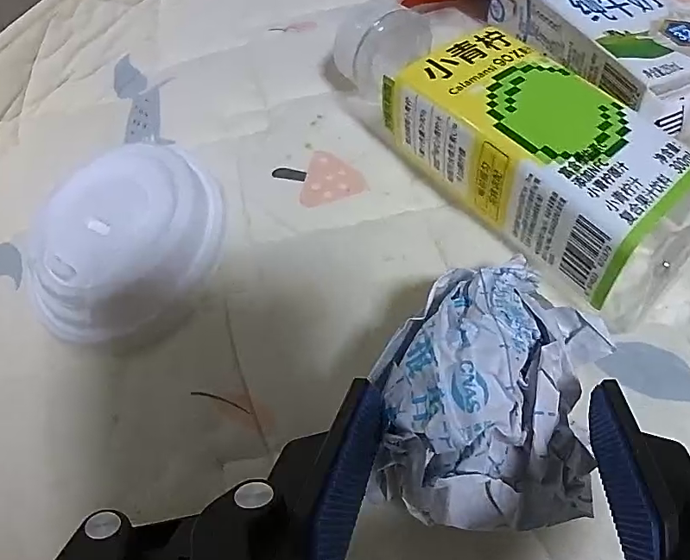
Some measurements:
[request] Distance of the white lid @ (125, 246) from the lens? Roughly is fine.
[reply] 18cm
[request] How much distance separates the camera from the white milk carton @ (594, 23)? Roughly is fine.
[reply] 18cm
[request] Between the crumpled white-and-blue paper wad @ (481, 407) and the spot at (146, 305), which is at greater depth?
[reply] The spot at (146, 305)
